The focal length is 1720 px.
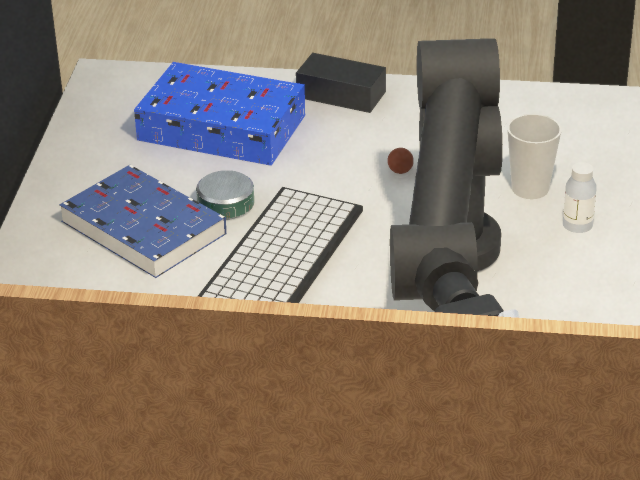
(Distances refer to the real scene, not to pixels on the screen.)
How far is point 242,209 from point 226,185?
0.148 ft

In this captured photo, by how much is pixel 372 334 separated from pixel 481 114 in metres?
0.66

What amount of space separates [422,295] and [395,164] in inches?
18.93

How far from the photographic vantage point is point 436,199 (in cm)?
220.2

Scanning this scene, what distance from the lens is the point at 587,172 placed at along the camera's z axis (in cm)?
242.6

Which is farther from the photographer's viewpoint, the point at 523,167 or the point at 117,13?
the point at 117,13

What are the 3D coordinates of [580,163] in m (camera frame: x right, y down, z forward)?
(0.371, -0.109, 2.445)

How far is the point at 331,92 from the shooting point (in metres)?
2.75

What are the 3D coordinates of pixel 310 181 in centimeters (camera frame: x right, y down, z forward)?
(-1.4, -8.8, 259.3)

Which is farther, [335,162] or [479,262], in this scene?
[335,162]

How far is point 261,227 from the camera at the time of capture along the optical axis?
8.109 feet

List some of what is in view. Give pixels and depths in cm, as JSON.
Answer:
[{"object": "book", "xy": [143, 220], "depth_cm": 246.7}, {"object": "cup", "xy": [532, 153], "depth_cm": 248.5}]

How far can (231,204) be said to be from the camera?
8.197ft

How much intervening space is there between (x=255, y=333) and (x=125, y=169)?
88.6 cm

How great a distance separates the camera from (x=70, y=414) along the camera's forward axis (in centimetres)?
184.1

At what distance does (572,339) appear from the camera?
5.555 feet

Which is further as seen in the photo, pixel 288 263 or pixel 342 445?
pixel 288 263

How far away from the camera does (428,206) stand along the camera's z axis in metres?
2.20
